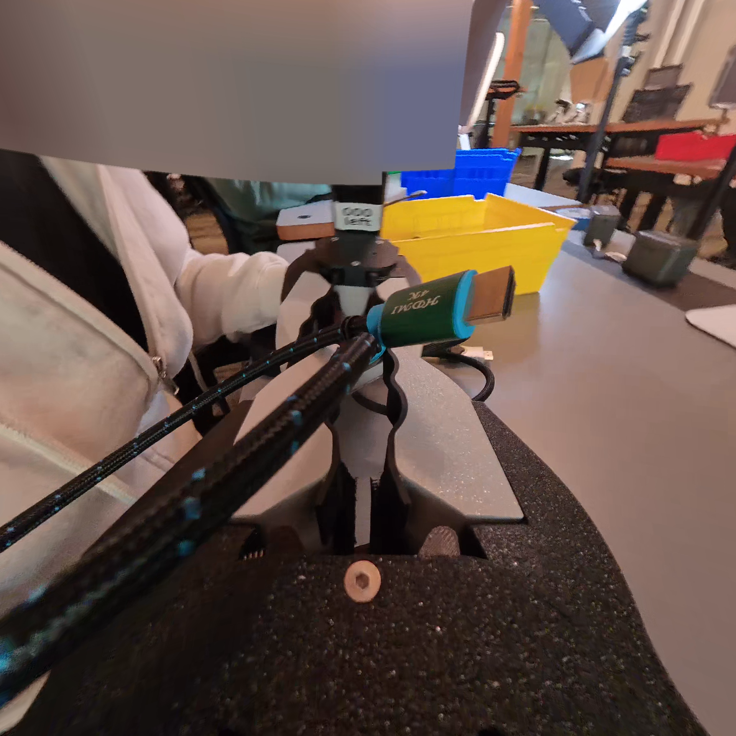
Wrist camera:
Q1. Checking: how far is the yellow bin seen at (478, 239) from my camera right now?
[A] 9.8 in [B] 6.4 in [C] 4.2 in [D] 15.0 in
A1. [D] 15.0 in

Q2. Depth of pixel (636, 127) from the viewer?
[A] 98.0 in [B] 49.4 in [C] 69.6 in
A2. [C] 69.6 in

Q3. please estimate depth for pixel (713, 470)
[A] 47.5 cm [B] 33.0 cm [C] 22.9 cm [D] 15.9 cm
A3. [C] 22.9 cm

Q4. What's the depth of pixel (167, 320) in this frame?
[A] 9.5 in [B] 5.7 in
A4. [A] 9.5 in

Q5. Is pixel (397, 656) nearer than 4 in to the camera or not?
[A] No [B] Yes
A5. [B] Yes

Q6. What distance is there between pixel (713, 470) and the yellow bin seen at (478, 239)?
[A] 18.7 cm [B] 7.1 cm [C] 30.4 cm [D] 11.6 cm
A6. [C] 30.4 cm

